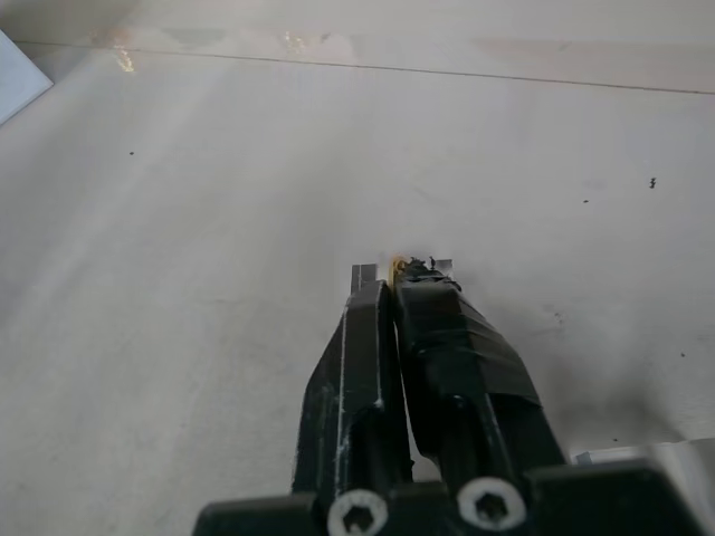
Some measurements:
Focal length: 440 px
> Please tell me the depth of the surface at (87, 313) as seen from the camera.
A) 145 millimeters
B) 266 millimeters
A) 145 millimeters
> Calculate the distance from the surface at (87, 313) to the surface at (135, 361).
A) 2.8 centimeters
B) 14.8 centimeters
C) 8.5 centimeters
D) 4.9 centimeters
A) 2.8 centimeters
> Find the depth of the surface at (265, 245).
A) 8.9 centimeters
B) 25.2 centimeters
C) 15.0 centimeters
C) 15.0 centimeters
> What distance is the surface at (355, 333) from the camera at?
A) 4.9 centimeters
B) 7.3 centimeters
B) 7.3 centimeters
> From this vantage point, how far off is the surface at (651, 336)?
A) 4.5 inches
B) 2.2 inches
A) 4.5 inches
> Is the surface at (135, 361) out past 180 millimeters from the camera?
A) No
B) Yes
A) No
